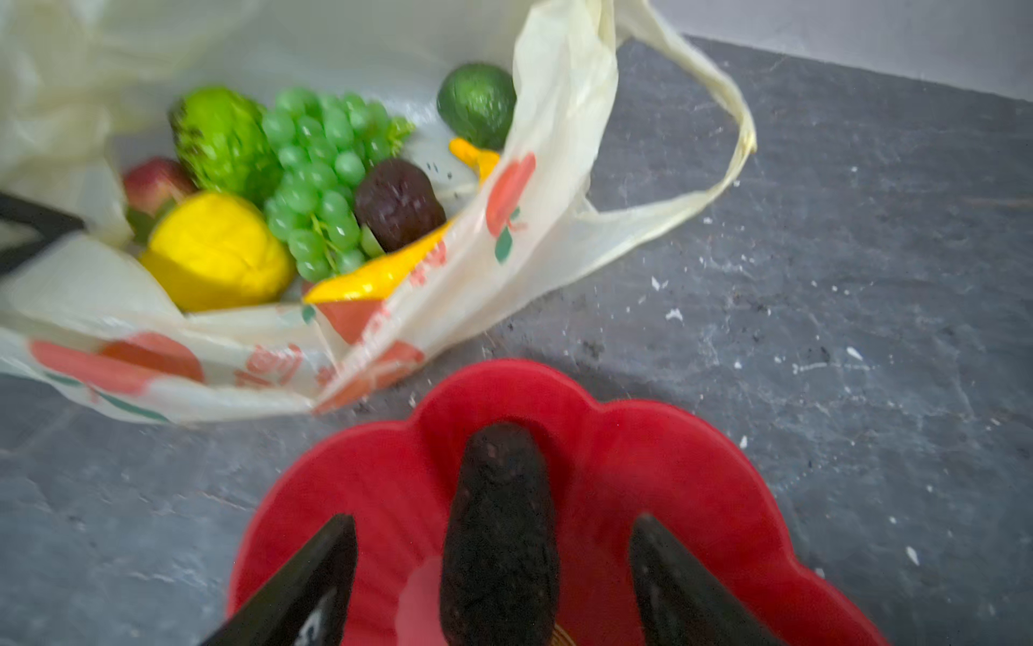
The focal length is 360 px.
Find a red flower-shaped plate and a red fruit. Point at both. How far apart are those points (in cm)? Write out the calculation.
Red flower-shaped plate: pixel (632, 456), depth ~ 17.1 cm
Red fruit: pixel (507, 191), depth ~ 16.6 cm
Gap across the image ~ 13.0 cm
Depth gap = 17.1 - 16.6 = 0.5 cm
Distance = sqrt(gap across the image**2 + depth gap**2) = sqrt(13.0**2 + 0.5**2) = 13.0 cm
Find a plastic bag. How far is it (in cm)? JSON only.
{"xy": [105, 317], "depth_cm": 15.3}
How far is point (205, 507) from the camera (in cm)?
19.1
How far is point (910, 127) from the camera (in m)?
0.333
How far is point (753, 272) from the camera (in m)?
0.260
